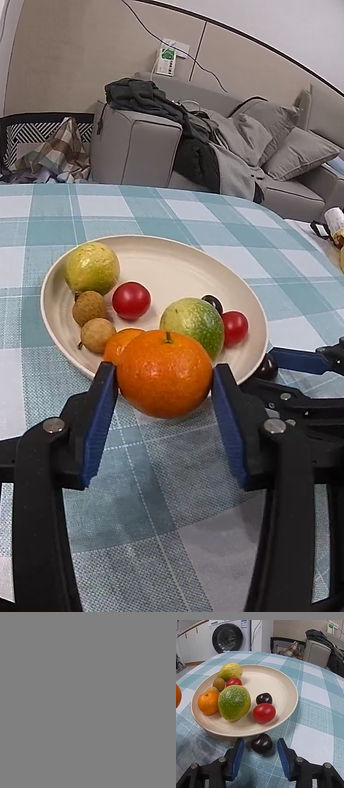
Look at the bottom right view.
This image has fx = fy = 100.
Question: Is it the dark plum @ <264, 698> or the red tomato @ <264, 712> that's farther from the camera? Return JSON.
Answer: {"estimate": "dark plum"}

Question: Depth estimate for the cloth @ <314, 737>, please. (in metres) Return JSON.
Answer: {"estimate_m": 0.137}

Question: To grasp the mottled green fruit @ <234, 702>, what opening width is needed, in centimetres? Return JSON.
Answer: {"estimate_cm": 4.6}

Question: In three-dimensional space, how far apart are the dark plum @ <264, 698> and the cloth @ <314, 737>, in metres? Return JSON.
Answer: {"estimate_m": 0.101}

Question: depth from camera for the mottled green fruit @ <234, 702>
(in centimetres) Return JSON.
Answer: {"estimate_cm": 11.7}

